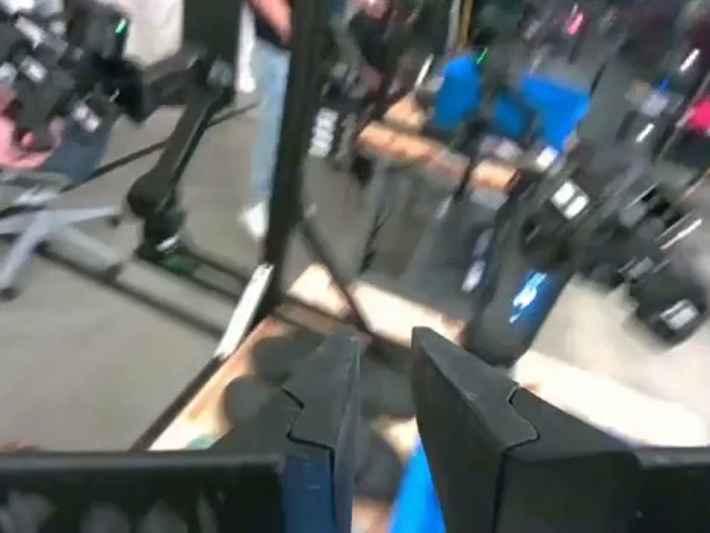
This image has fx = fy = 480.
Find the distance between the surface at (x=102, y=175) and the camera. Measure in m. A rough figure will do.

around 2.67 m

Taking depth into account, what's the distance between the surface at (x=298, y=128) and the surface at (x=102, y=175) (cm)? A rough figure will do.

around 245 cm

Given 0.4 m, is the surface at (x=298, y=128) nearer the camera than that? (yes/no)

no

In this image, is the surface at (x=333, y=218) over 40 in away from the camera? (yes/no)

yes

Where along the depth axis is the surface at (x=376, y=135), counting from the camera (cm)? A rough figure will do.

around 171 cm

